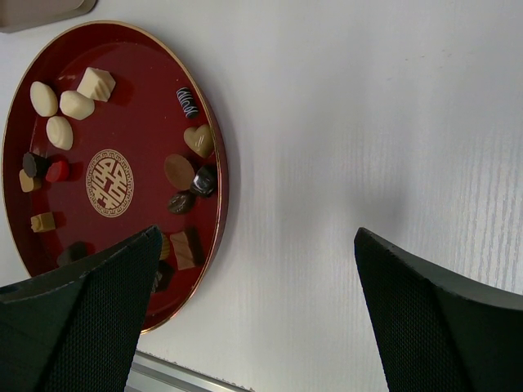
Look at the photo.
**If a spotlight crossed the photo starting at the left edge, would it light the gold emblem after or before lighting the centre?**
before

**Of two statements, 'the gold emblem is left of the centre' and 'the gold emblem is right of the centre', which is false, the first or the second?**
the second

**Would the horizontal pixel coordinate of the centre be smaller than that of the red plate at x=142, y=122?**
no

